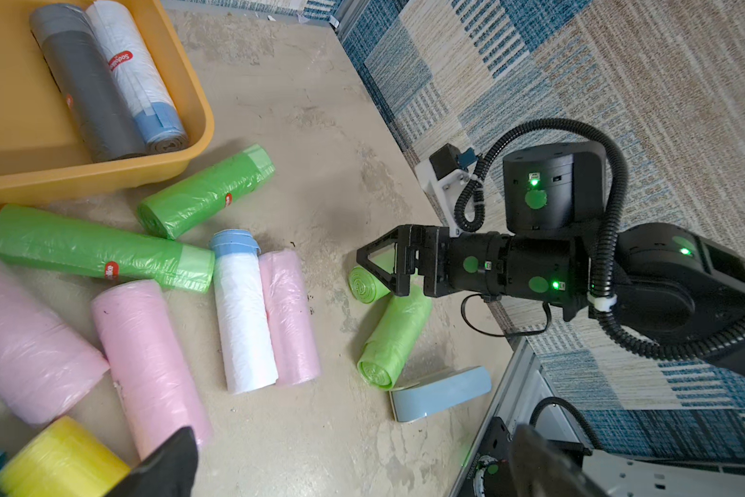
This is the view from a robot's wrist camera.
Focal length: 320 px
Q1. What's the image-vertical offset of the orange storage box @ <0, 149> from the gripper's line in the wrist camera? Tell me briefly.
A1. Roughly 1.7 inches up.

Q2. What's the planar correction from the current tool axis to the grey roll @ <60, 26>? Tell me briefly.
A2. Shift it 10.2 inches left and 5.1 inches up.

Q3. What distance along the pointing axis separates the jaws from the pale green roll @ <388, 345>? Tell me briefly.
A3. 9.2 inches more.

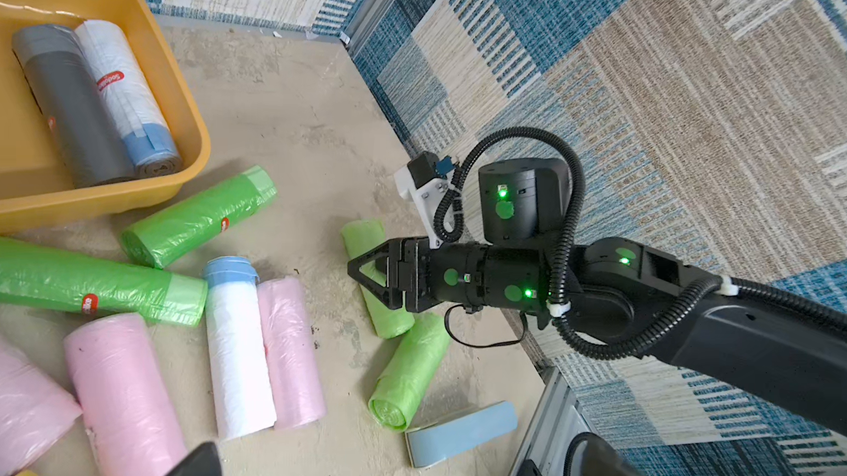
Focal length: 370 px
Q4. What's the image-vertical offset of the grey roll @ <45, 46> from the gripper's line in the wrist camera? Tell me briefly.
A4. Roughly 3.5 inches up.

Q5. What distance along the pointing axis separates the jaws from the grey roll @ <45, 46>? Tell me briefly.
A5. 11.1 inches more.

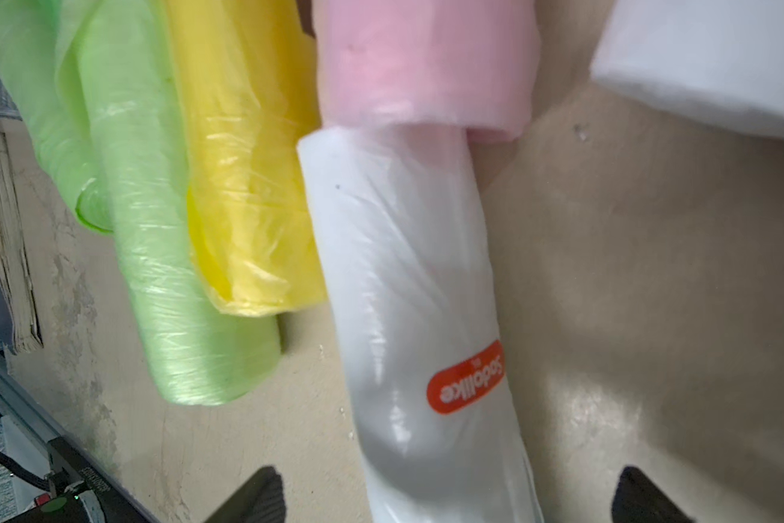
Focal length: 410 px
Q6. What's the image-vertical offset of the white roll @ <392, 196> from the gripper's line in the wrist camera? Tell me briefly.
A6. Roughly 2.4 inches up.

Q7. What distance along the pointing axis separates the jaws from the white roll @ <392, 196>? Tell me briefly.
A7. 1.1 inches more.

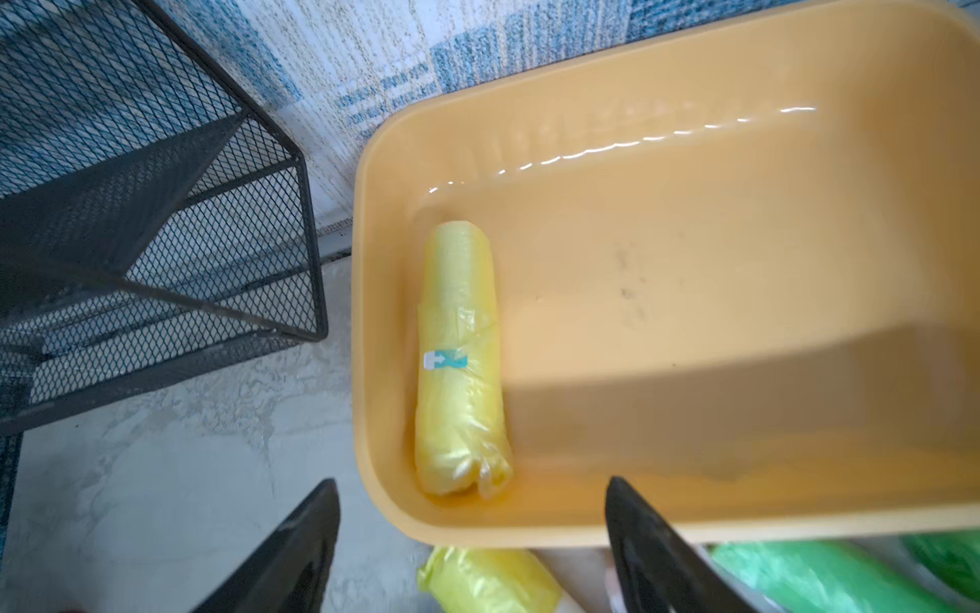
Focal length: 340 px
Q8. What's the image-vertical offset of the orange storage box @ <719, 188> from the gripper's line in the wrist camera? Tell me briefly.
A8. Roughly 1.7 inches up.

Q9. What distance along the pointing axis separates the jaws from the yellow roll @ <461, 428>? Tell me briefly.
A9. 2.8 inches more.

